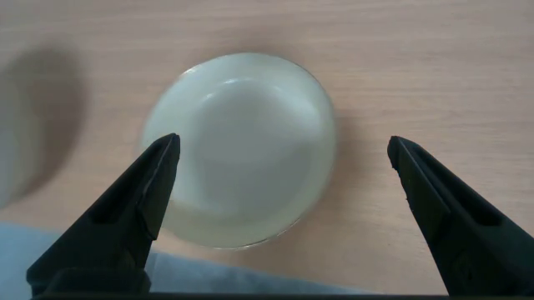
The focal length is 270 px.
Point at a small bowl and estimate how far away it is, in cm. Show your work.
Position in the image: (245, 107)
Opposite edges: (216, 58), (269, 238)
Apparent size = sqrt((269 - 216)^2 + (238 - 58)^2) = 188 px
True size: about 12.6 cm
Depth = focal length * true size / apparent size = 270 * 12.6 / 188 = 18.1 cm
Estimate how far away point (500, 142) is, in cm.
15.5
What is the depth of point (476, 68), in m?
0.177
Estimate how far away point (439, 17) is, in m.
0.198
